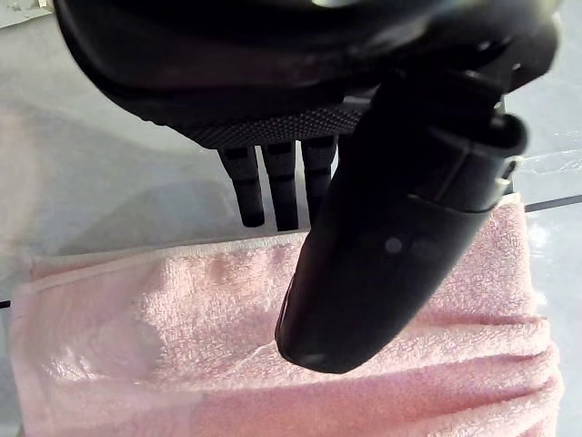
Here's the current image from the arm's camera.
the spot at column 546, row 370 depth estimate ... 15.3 cm.
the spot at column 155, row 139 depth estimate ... 21.5 cm.
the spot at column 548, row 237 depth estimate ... 23.9 cm.
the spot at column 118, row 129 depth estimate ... 21.3 cm.
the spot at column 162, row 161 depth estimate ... 21.6 cm.
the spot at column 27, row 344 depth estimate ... 15.2 cm.
